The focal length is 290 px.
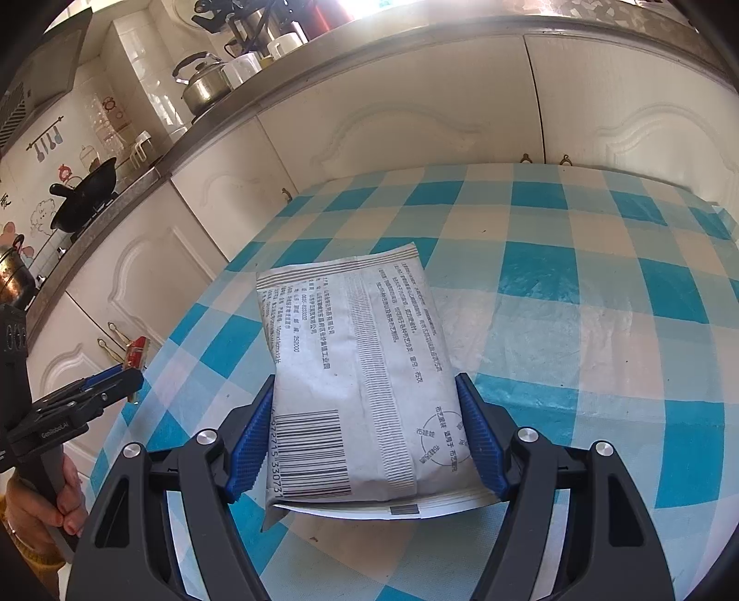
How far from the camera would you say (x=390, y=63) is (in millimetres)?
244

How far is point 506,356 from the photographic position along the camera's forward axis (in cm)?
13.7

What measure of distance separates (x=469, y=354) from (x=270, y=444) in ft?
0.355

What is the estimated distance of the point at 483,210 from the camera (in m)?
0.232

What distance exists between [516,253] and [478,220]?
5.6 cm

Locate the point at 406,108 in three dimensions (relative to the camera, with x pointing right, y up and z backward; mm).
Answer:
(43, 244, -289)

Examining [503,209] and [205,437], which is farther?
[503,209]

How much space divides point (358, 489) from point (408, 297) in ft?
0.308

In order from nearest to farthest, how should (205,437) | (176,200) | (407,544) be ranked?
(205,437), (407,544), (176,200)

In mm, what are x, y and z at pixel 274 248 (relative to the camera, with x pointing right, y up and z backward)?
(-115, 69, -319)

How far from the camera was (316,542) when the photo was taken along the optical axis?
9.9cm

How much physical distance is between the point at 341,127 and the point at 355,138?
0.088 feet

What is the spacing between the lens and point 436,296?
18.2cm

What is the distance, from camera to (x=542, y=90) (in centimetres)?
20.0

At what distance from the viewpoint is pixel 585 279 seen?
147 millimetres

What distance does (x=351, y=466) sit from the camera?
0.089 meters

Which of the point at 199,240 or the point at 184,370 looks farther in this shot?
the point at 199,240
